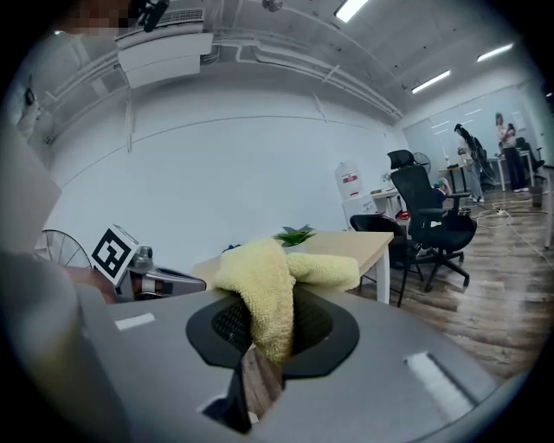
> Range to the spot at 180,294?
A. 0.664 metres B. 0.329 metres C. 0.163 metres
C
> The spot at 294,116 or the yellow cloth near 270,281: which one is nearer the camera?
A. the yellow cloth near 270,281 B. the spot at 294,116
A
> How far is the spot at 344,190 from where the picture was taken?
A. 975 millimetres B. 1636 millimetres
B
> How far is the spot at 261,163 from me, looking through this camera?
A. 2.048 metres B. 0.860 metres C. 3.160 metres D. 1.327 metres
D
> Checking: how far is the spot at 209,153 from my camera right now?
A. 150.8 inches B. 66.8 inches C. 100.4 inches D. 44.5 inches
D
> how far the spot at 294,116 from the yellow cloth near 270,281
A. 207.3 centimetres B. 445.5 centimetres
A
